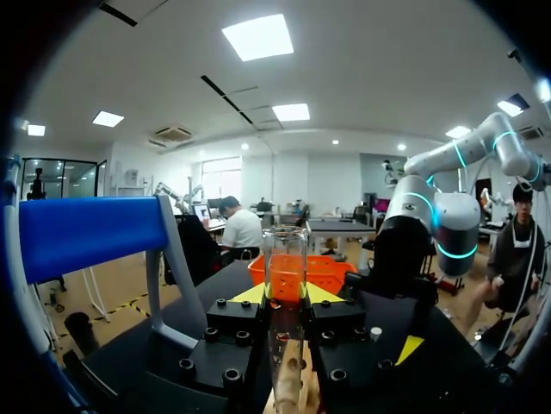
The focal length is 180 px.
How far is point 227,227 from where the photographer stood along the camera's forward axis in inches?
66.54

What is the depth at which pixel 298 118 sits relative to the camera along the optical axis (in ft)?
10.189

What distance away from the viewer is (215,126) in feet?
10.703

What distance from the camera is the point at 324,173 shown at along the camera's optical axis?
500.6cm

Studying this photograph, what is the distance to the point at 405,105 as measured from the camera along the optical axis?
209.2 centimetres

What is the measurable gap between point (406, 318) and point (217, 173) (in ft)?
19.020

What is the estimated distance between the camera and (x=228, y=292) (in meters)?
0.475

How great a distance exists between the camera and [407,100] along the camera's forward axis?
1929 millimetres

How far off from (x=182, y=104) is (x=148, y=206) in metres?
3.054

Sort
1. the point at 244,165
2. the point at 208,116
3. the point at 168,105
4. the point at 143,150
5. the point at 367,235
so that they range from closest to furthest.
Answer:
the point at 367,235
the point at 168,105
the point at 208,116
the point at 143,150
the point at 244,165

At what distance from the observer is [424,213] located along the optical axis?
0.241m

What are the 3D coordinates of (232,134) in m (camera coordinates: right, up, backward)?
(-1.189, 1.880, -3.794)

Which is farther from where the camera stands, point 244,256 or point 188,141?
point 188,141

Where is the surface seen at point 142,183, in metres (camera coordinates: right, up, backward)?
(-3.645, 0.839, -3.597)

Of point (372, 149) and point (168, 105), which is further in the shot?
point (372, 149)

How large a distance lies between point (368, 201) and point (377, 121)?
2.474 m

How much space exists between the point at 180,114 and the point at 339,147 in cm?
394.6

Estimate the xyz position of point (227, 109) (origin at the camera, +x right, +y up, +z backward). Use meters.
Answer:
(-0.970, 1.820, -2.629)

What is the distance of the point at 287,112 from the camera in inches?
112.32

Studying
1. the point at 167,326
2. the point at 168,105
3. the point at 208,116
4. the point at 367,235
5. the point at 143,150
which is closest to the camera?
the point at 167,326

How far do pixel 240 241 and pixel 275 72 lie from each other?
2.042 meters

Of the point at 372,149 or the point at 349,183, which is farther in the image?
the point at 349,183

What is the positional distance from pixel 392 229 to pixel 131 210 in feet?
0.999
